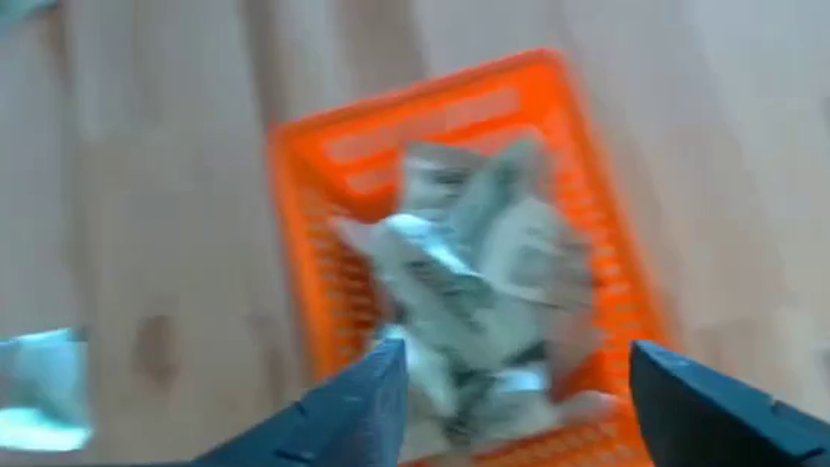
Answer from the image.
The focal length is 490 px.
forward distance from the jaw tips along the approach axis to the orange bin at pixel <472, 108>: 10 cm.
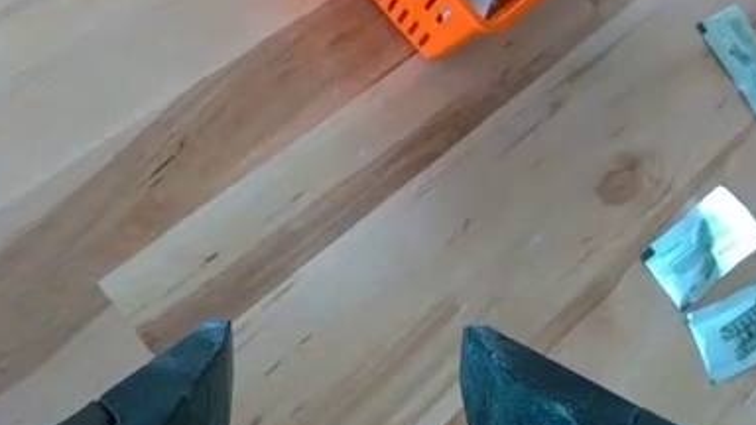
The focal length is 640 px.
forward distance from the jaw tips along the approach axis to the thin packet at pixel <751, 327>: 18 cm.
